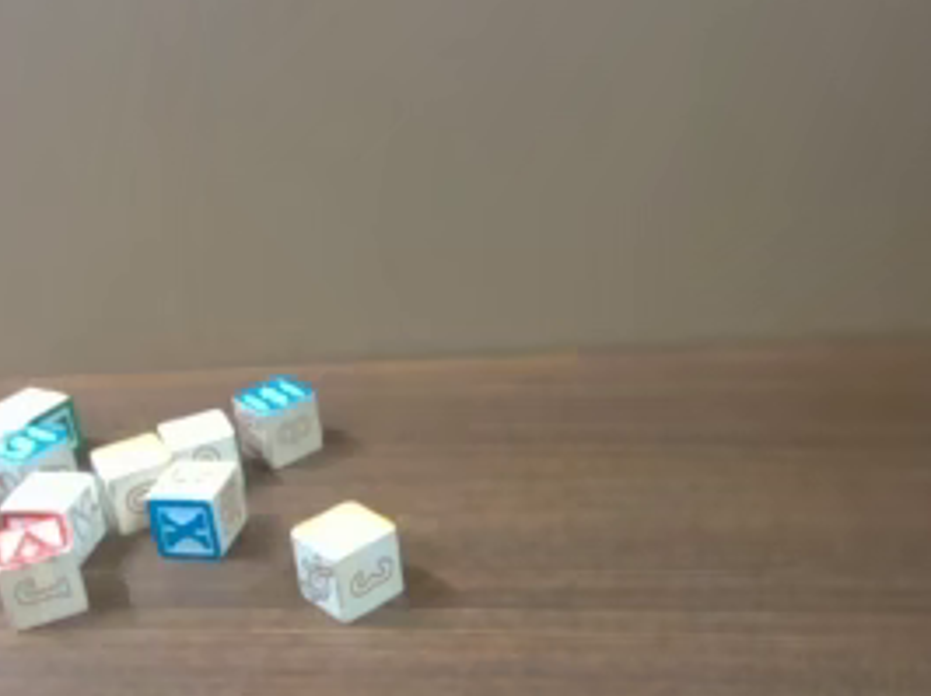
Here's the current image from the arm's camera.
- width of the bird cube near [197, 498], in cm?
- 3.8 cm
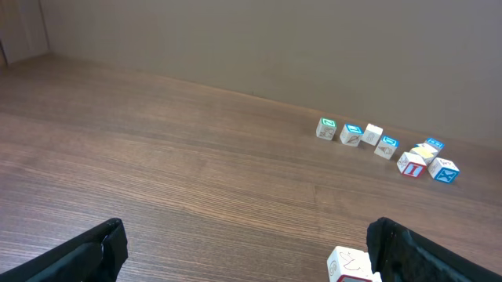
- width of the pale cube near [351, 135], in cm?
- 3.7 cm
